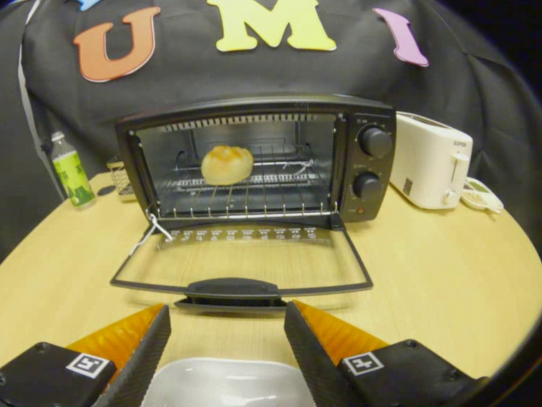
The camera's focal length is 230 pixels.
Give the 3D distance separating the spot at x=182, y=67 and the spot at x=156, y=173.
43.8 centimetres

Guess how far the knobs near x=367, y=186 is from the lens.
26.4 centimetres

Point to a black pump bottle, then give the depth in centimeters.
Black pump bottle not found

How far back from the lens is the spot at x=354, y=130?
23.4 centimetres

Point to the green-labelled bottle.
x=71, y=170

